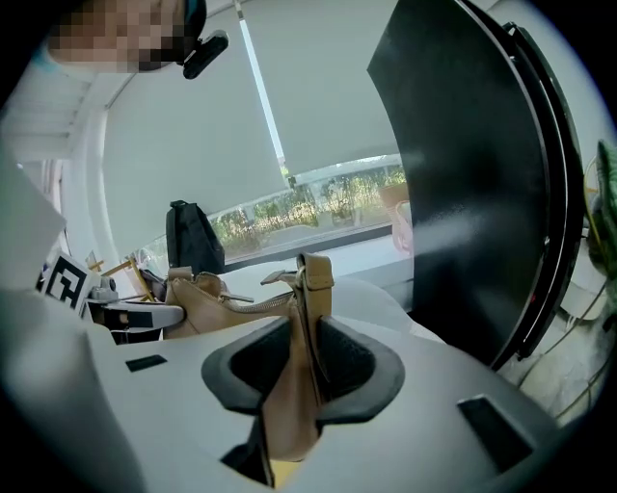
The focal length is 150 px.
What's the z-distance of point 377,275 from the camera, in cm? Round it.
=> 44
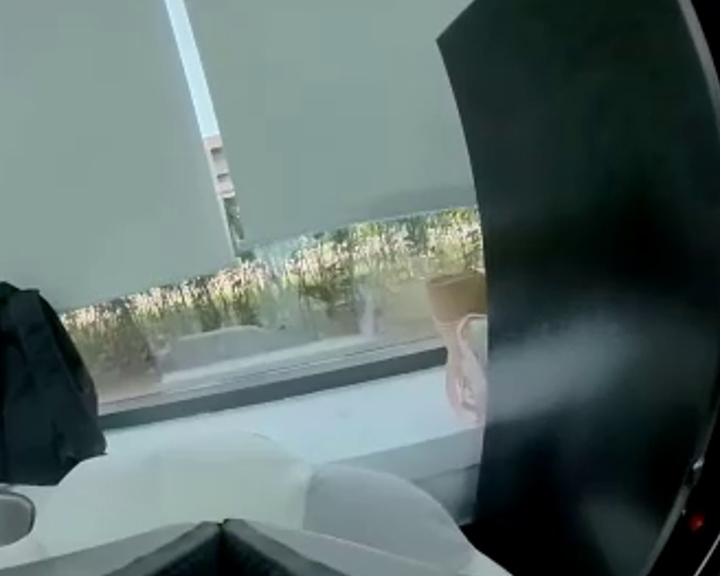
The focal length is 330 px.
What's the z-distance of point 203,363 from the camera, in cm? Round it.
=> 77
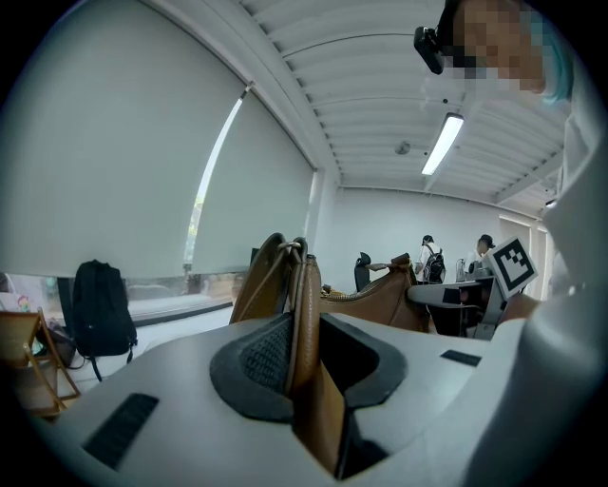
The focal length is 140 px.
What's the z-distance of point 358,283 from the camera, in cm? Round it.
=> 150
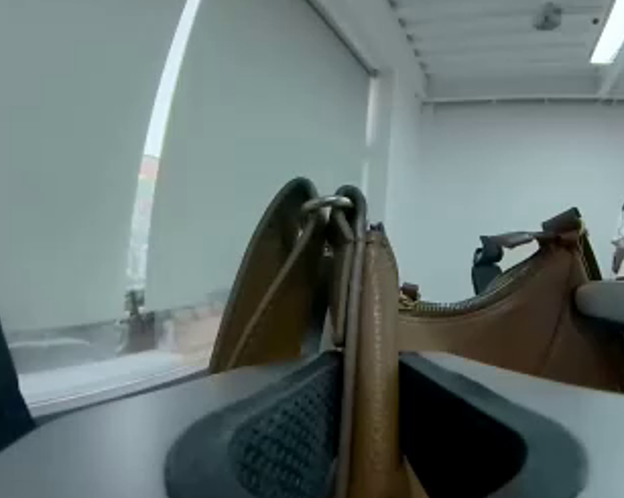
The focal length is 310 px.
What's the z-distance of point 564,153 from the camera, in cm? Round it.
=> 228
